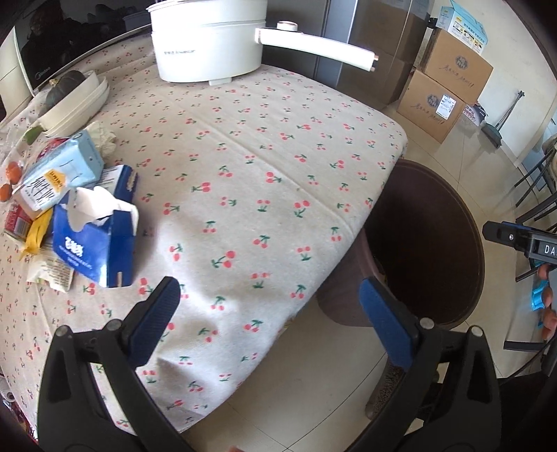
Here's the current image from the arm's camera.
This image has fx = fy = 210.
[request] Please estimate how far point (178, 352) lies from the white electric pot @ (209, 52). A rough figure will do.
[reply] about 39cm
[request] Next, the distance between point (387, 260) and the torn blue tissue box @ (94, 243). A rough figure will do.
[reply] about 56cm
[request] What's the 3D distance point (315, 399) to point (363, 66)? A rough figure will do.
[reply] about 66cm
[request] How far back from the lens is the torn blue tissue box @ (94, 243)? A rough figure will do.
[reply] about 13cm
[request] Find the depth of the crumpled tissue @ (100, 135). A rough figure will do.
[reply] about 19cm
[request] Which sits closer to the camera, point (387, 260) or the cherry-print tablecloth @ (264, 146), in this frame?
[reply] the cherry-print tablecloth @ (264, 146)
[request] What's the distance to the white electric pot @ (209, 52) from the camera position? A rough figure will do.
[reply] about 26cm
